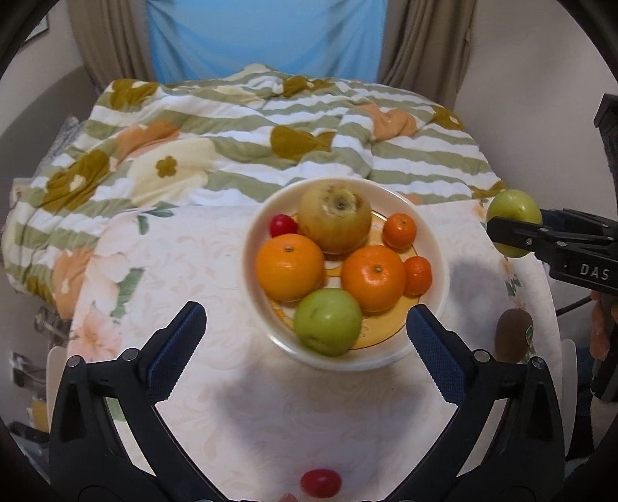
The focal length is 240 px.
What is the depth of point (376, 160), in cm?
64.2
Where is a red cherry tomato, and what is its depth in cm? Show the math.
Position in the image: (282, 224)
Endpoints: (269, 227), (295, 222)
Apparent span = sqrt((295 - 269)^2 + (227 - 222)^2) = 26 px
Actual span ≈ 2.5 cm
Distance from the camera = focal length * actual span / apparent span = 240 * 2.5 / 26 = 23.1 cm
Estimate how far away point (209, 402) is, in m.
0.159
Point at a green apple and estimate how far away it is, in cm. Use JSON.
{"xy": [329, 316], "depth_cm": 16.0}
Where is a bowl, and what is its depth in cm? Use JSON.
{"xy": [382, 346], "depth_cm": 18.1}
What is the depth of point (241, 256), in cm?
20.4
